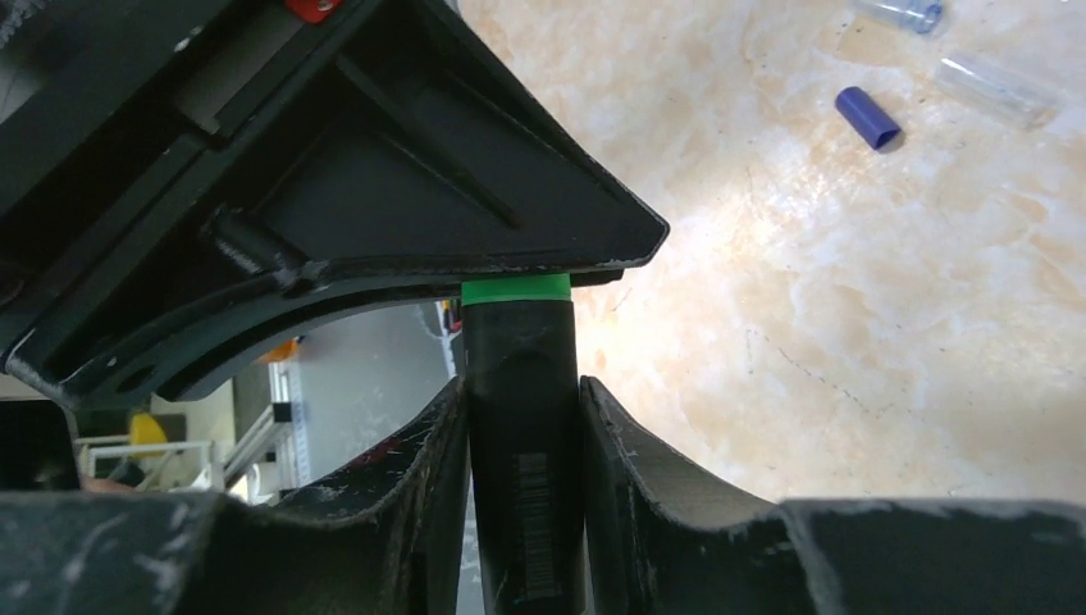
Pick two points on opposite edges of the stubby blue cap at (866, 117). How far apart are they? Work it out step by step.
Real size ≈ 3.2 cm
Opposite edges: (841, 91), (889, 141)
Size in the image = sqrt((889 - 841)^2 + (141 - 91)^2) = 69 px
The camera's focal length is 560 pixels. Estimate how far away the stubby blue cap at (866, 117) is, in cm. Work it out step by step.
Depth = focal length * real size / size in the image = 560 * 3.2 / 69 = 26.0 cm
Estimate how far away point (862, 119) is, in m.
0.246
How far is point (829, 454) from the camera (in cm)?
25.6
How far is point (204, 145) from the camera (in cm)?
9.4
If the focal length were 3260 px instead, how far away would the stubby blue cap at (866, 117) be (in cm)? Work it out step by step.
Depth = focal length * real size / size in the image = 3260 * 3.2 / 69 = 151.2 cm
